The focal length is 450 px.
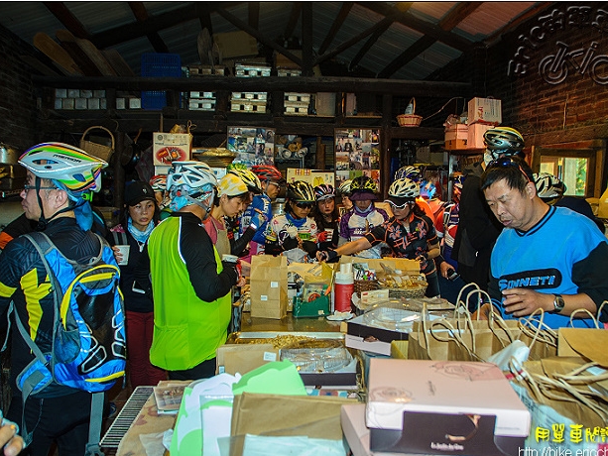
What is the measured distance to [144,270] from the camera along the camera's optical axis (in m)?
3.99

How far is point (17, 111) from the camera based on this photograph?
24.4ft

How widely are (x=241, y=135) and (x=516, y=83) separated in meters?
4.81

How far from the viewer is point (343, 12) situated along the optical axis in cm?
881

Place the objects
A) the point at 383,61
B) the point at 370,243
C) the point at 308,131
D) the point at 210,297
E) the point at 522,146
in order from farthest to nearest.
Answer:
the point at 383,61
the point at 308,131
the point at 370,243
the point at 522,146
the point at 210,297

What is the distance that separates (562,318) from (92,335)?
2.23 meters

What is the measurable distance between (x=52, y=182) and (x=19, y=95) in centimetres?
658

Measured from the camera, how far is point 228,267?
2.89 meters

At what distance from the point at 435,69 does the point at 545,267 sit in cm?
919

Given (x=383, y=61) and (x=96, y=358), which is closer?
(x=96, y=358)

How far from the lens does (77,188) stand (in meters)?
2.27

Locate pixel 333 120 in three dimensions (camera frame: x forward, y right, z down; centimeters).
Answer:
(896, 59, -212)

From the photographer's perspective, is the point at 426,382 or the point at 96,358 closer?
the point at 426,382

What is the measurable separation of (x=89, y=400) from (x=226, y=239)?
6.96 ft

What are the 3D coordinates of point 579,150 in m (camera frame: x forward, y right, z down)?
(5.19, 3.15, -0.89)

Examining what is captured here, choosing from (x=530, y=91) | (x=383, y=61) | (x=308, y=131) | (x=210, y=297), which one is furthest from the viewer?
(x=383, y=61)

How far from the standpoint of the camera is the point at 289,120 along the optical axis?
29.1 feet

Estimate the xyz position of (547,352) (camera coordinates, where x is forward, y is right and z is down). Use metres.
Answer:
(1.61, 0.87, 0.44)

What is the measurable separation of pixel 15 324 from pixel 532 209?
2.53 meters

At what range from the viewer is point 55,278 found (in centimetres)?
210

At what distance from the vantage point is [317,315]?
3.40m

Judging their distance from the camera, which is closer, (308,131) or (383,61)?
(308,131)

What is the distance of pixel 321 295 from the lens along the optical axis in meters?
3.39
